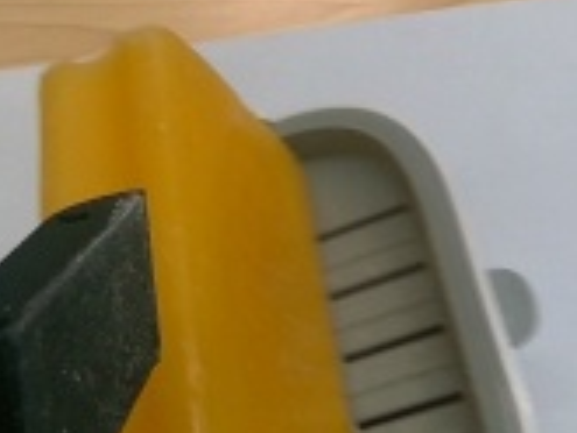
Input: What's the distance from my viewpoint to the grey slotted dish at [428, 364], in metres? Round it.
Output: ~0.18 m
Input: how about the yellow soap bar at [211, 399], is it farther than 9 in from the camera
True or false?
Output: false
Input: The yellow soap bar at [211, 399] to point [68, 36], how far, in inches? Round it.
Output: ~8 in
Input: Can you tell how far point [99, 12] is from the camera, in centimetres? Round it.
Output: ~30 cm
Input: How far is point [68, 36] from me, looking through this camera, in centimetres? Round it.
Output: ~29 cm
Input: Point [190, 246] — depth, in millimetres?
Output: ~146 mm
